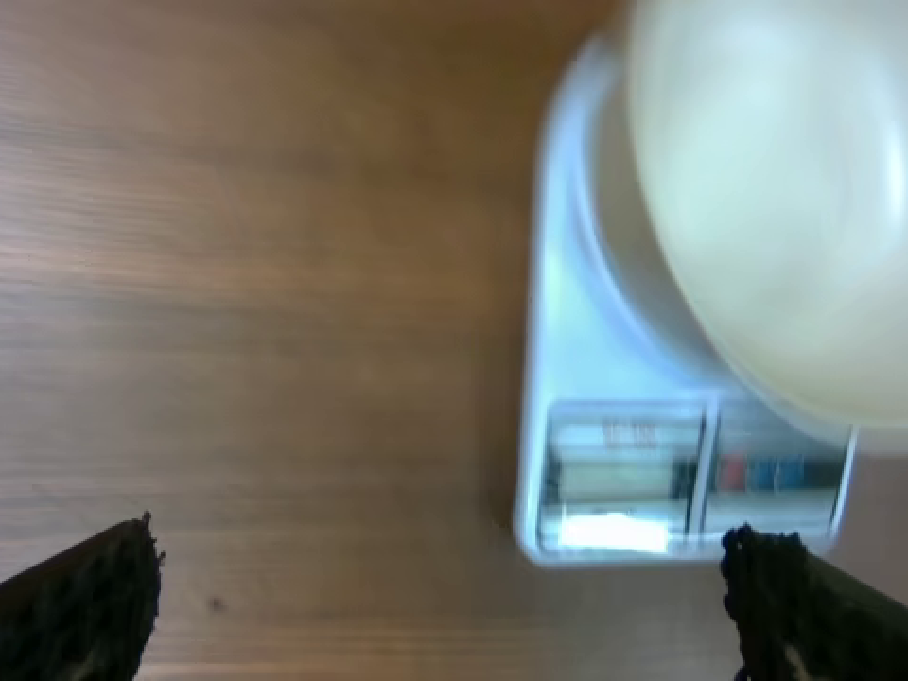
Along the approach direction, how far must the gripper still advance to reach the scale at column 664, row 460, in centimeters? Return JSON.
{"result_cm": 12.7}
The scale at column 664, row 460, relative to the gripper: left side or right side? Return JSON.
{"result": "right"}
